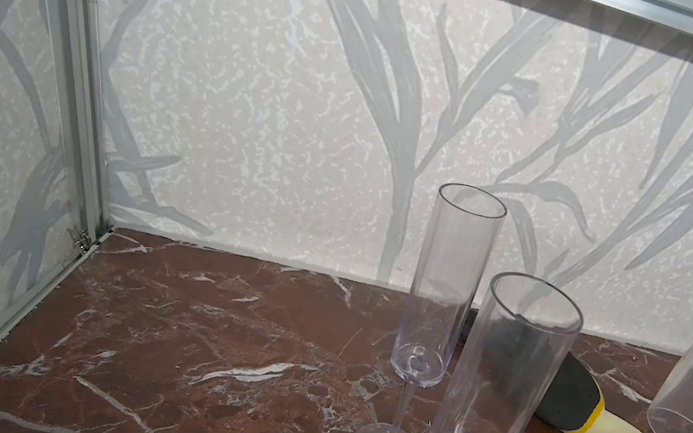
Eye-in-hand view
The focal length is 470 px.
Quick one: depth of the spot at (x=272, y=25), in m? Number only.
0.557
I'm trying to figure out if the spot at (x=363, y=254) or the spot at (x=625, y=109) is closer to the camera. Which?
spot at (x=625, y=109)
Give the depth of the spot at (x=518, y=206) relative to the camera. Measure in m. Number only.
0.613
How far is it from the spot at (x=384, y=427) over to the spot at (x=518, y=206), in m? Number only.
0.335
